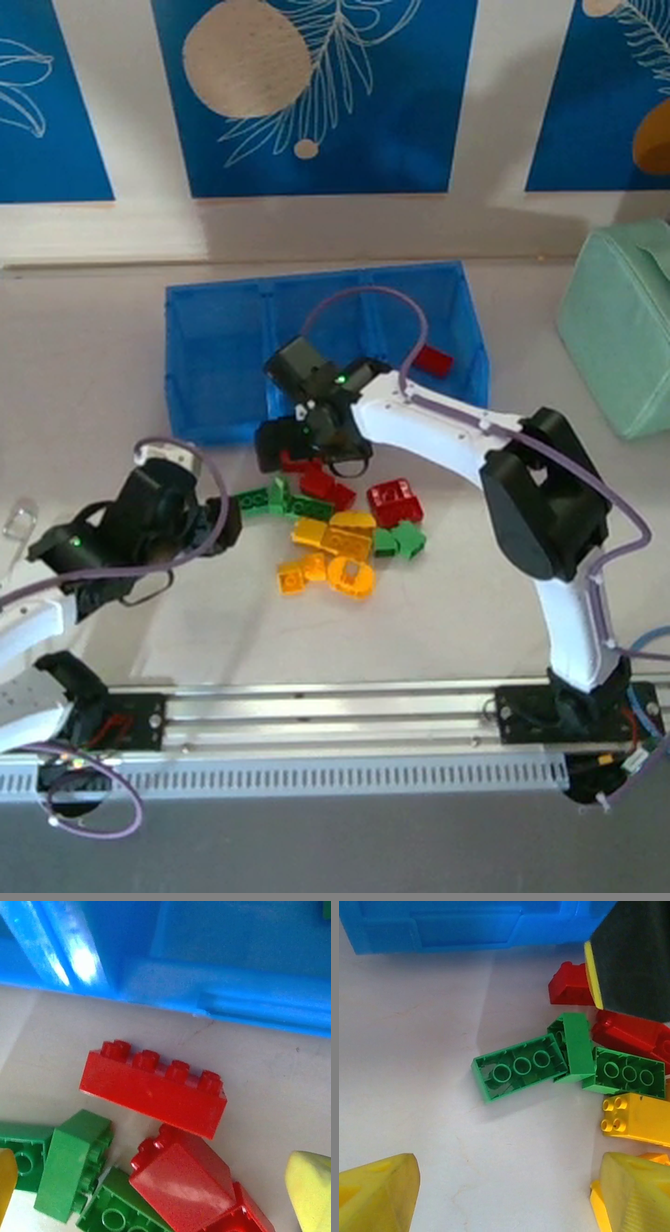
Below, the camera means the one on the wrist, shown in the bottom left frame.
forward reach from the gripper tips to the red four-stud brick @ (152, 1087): 3.2 centimeters
